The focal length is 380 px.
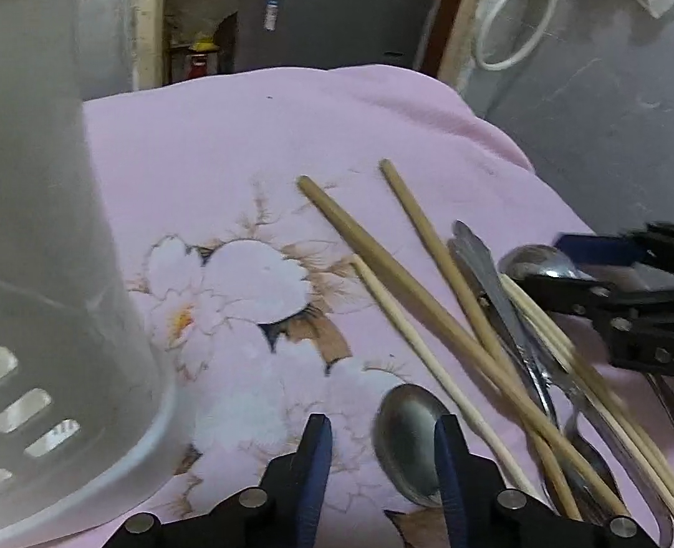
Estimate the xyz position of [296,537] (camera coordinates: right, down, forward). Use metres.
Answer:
(-0.010, 0.052, 0.064)

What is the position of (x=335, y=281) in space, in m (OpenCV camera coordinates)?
(-0.001, 0.003, 0.174)

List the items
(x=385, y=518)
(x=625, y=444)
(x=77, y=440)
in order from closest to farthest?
1. (x=77, y=440)
2. (x=385, y=518)
3. (x=625, y=444)

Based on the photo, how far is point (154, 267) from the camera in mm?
162

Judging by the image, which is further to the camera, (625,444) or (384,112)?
(384,112)

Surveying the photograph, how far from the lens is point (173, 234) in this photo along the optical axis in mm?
178

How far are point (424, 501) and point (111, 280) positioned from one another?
0.11 m

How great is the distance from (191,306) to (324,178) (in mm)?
117

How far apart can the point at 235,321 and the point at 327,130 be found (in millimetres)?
180

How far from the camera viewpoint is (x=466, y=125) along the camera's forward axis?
0.30 m

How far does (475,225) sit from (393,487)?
0.16 meters

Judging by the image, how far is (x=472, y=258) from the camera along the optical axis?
0.588 ft

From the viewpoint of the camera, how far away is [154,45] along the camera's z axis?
0.55 meters

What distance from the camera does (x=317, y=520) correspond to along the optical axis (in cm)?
8.1

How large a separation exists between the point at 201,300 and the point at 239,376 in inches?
1.57

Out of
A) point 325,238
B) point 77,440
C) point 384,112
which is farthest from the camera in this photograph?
point 384,112

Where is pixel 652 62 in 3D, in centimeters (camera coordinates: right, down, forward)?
(57.6, -44.5, 46.3)

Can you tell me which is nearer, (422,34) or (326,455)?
(326,455)

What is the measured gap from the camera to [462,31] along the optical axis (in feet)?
2.50

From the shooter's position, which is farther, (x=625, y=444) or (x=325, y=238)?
(x=325, y=238)

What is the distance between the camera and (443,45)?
32.71 inches

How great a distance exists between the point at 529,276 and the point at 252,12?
1324 mm

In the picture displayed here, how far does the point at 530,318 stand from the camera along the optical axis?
161mm
